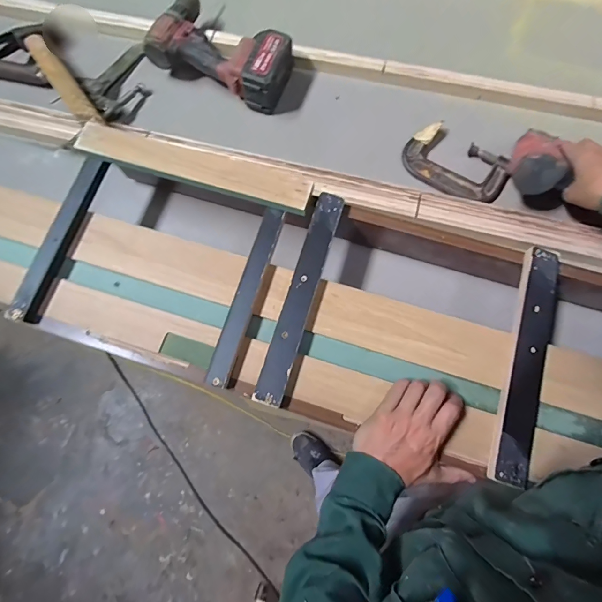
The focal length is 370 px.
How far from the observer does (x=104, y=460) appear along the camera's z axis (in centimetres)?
127.6

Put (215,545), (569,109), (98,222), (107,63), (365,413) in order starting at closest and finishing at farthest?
(365,413) < (98,222) < (569,109) < (107,63) < (215,545)

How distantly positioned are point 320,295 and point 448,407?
20.2 cm

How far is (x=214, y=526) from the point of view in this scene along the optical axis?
120.5 centimetres

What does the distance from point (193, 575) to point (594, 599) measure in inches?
50.39

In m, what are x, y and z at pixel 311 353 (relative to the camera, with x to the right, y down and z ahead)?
(0.013, 0.068, 0.478)

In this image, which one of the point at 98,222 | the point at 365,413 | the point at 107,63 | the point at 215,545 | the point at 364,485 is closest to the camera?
the point at 364,485

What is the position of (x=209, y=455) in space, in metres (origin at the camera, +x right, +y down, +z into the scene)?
(-0.312, 0.524, 1.264)

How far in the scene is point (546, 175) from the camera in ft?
1.667

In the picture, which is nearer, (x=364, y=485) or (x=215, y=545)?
(x=364, y=485)

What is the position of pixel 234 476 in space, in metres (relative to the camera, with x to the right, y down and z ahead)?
(-0.225, 0.592, 1.253)

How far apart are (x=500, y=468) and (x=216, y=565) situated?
3.642ft

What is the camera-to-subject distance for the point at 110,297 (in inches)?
19.82

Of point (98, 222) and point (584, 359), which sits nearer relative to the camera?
point (584, 359)

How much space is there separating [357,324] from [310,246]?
0.120m

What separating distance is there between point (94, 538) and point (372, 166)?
1.423 metres

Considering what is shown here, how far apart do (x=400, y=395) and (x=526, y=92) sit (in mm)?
567

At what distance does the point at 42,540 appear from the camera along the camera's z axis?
3.923ft

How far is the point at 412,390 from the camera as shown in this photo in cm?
42.9

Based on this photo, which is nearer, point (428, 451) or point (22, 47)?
point (428, 451)

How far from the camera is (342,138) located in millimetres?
859

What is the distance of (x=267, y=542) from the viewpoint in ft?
3.901

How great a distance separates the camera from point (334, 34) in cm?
74.0
